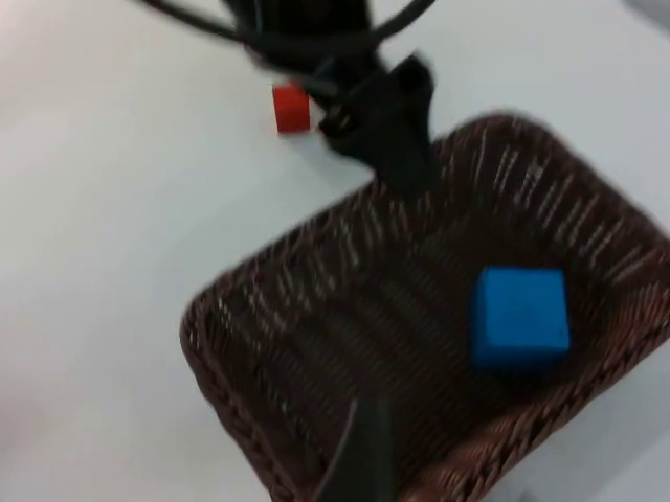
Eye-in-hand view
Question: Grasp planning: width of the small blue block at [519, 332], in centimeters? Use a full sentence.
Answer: To grasp the small blue block at [519, 332], the gripper must open about 5.9 cm.

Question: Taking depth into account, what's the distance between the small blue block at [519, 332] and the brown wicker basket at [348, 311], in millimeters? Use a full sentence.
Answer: The real-world distance between the small blue block at [519, 332] and the brown wicker basket at [348, 311] is approximately 123 mm.

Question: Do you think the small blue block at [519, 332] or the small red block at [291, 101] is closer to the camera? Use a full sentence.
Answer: Looking at the small blue block at [519, 332] and the small red block at [291, 101], the camera sits closer to the small blue block.

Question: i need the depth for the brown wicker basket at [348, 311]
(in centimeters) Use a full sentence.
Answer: The camera sees the brown wicker basket at [348, 311] at a depth of 45.8 cm.

